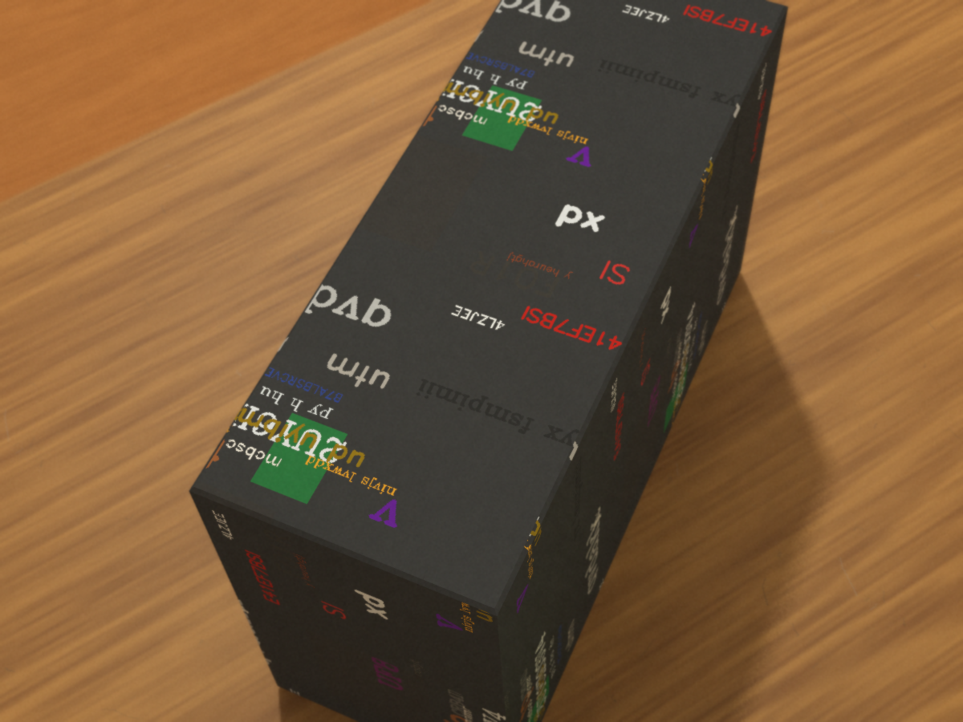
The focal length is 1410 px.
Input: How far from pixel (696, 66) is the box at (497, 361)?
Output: roughly 0.09 m
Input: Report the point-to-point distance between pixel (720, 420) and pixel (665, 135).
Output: Best guess: 0.10 m.
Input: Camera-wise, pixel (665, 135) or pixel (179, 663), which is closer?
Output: It's pixel (665, 135).
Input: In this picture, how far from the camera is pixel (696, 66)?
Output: Close to 0.30 m.
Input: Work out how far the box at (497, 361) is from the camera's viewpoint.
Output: Roughly 0.26 m.
